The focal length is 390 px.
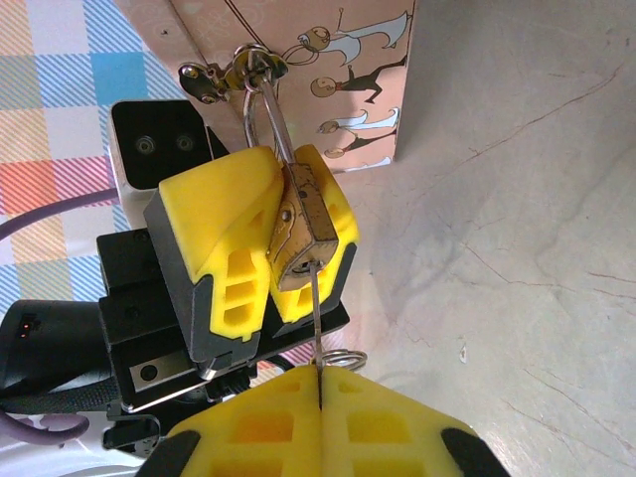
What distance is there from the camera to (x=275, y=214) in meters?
0.108

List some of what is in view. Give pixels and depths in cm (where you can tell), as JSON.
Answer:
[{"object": "small brass padlock", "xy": [300, 232], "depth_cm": 10.1}, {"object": "thin grey key", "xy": [316, 318]}, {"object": "key ring", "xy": [338, 359]}]

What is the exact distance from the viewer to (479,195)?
0.156m

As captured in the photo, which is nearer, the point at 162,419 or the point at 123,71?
the point at 162,419

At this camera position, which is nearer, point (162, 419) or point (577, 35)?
point (577, 35)

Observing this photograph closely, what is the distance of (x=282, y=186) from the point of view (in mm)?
105

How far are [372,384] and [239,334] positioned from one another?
0.209 ft

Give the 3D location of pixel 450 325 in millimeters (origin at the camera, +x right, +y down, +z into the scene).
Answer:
(68, 42, 192)

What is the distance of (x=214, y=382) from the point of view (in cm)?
18.7

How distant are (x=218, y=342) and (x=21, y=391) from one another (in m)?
0.137

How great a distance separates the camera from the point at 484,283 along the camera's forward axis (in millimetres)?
160

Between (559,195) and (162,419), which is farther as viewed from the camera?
(162,419)

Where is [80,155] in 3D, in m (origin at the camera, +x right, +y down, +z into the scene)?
(-0.410, -0.149, 0.683)

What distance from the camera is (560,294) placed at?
4.70 inches

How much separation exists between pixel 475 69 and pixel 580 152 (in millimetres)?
61

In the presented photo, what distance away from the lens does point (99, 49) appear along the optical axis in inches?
26.47

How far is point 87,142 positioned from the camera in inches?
26.87
